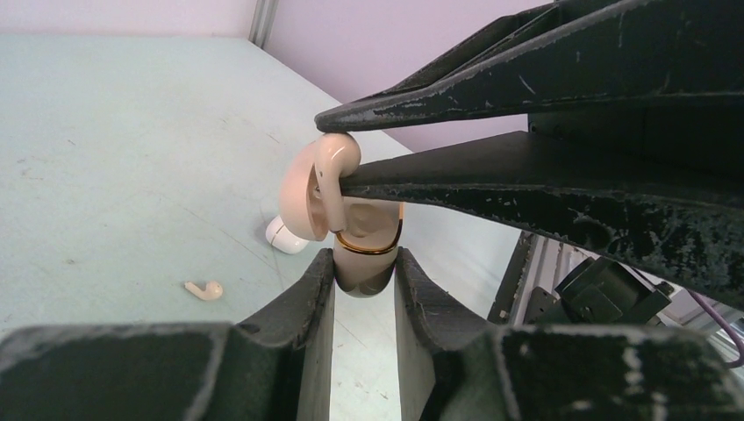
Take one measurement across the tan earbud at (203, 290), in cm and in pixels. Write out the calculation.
True size ≈ 2.7 cm
Edge pixels: (190, 291), (222, 290)
Size in pixels = √((222 − 190)² + (291 − 290)²) = 32 px
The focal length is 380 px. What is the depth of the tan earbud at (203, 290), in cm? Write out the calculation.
Distance = focal length × true size ÷ size in pixels = 380 × 2.7 ÷ 32 = 32.1 cm
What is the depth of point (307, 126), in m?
0.633
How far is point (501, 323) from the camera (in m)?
0.466
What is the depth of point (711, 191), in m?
0.072
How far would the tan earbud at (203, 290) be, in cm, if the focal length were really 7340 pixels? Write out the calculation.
Distance = focal length × true size ÷ size in pixels = 7340 × 2.7 ÷ 32 = 619.3 cm
